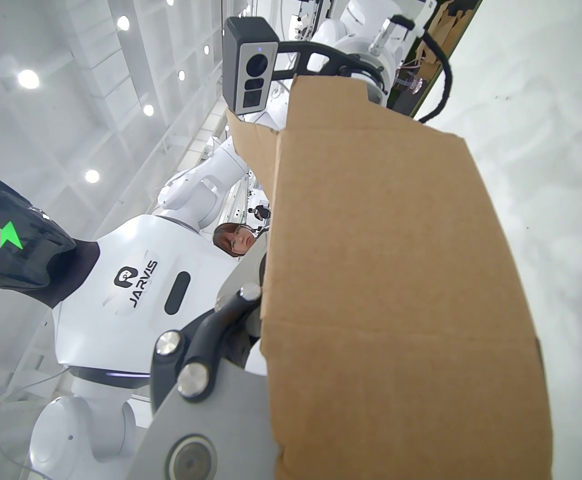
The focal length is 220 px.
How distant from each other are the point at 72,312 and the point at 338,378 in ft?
1.400

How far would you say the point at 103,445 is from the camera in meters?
0.281

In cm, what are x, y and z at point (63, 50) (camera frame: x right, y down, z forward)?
(-334.6, -271.7, 287.1)

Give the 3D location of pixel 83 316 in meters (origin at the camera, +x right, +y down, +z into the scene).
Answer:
(-0.292, 0.127, 0.297)

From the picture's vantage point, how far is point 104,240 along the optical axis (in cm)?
38.4

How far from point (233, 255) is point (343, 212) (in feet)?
3.572

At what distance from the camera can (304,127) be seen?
0.090 m

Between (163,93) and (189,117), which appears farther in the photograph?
(189,117)

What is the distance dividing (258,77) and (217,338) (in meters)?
0.188

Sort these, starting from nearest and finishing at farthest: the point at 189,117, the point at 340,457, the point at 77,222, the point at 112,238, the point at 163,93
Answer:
the point at 340,457 < the point at 112,238 < the point at 77,222 < the point at 163,93 < the point at 189,117

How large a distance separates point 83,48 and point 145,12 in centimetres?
144.3

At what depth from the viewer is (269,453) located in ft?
0.140

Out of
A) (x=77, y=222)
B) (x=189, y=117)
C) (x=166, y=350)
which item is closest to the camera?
(x=166, y=350)

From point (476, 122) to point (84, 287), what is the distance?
69.0cm

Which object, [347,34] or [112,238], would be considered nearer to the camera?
[347,34]

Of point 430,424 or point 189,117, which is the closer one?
point 430,424

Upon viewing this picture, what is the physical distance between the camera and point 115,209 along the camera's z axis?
4274mm

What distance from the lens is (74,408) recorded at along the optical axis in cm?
27.7

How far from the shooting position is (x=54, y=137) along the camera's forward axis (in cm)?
316.8

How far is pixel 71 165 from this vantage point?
3489 mm

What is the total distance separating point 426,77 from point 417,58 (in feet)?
0.277

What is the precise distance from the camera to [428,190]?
0.075 meters

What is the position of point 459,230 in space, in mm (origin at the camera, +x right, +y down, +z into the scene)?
(57, 0, 67)
